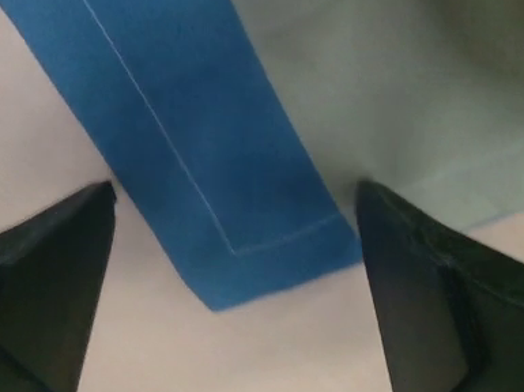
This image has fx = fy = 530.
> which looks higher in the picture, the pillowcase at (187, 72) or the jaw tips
the pillowcase at (187, 72)
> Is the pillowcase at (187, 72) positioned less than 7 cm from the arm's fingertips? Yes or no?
yes
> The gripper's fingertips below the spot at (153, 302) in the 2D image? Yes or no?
no
